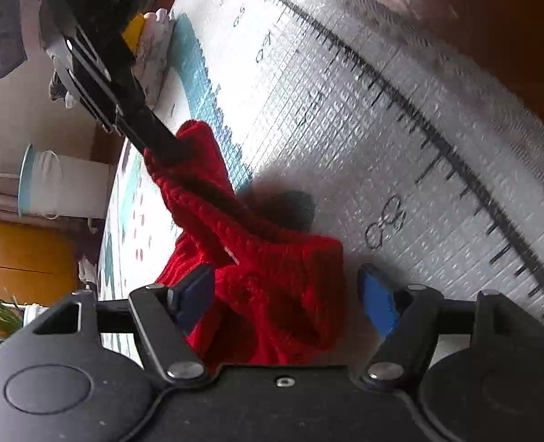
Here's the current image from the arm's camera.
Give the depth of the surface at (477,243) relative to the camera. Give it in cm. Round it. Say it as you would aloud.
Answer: Eleven centimetres
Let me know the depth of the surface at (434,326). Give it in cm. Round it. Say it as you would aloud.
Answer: Eight centimetres
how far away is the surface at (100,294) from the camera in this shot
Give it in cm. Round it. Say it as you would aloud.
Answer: One hundred thirty-six centimetres
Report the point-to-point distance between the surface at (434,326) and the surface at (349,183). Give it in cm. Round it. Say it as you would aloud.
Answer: Ten centimetres
